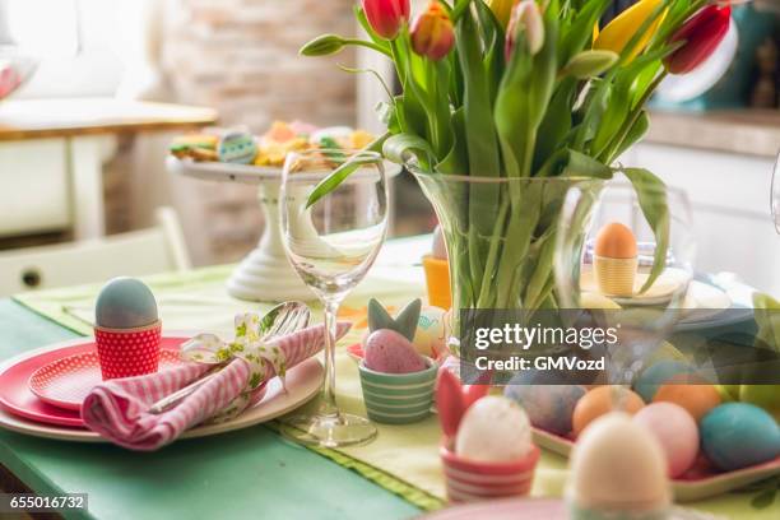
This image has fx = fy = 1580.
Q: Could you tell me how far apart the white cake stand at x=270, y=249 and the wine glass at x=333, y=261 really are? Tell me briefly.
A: Straight line: 1.5 feet.
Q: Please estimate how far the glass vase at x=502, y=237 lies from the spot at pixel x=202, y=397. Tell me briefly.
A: Close to 0.9 feet.
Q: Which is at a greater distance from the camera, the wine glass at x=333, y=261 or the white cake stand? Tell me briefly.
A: The white cake stand is further.
